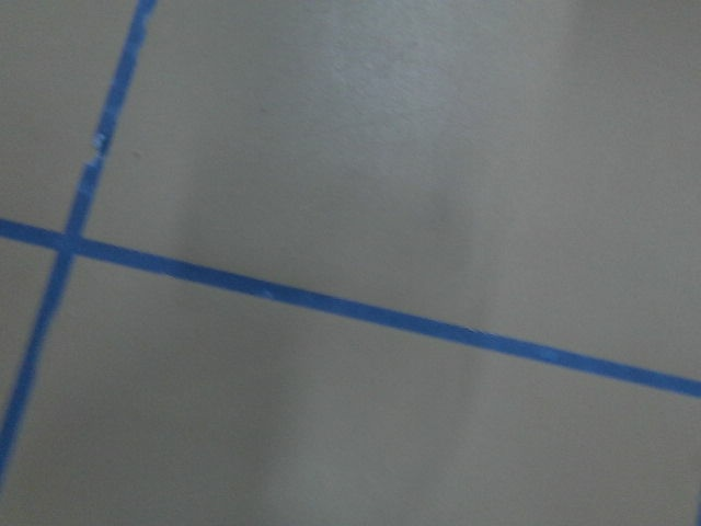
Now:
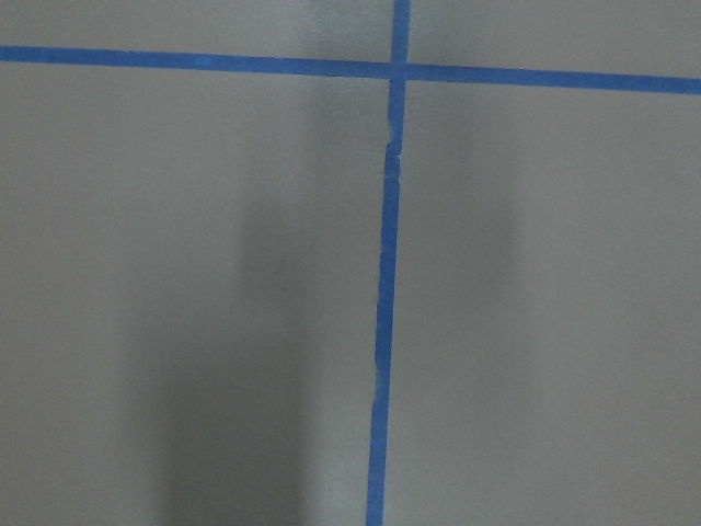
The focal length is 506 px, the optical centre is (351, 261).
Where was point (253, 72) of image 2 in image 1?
[598, 373]
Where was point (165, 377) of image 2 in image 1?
out of view
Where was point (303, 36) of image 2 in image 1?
[649, 344]
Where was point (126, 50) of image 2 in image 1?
[477, 327]
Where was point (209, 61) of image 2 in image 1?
[558, 354]
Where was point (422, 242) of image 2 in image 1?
out of view
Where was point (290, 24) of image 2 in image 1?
[639, 329]
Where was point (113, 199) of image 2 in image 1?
[440, 486]
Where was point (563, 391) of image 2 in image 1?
out of view
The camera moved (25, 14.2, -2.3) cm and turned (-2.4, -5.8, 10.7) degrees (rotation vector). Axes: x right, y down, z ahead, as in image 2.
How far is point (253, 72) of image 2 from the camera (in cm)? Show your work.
In image 1: (598, 373)
Lens distortion: small
Without the rotation = (598, 373) rotated by (2.4, 5.8, -10.7) degrees = (679, 302)
Disparity in x = 679 - 253 = 426 px
Pixels from centre = 679 - 351 = 328 px
Depth = (focal length * move right - pixels from centre * move ahead) / disparity = (506 * 25 - 328 * (-2.3)) / 426 = (12650 - (-754.4)) / 426 = 13404.4 / 426 = 31.5 cm
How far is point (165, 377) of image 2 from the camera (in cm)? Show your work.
In image 1: out of view, so can't triangulate
Depth by eye: about 31.0 cm
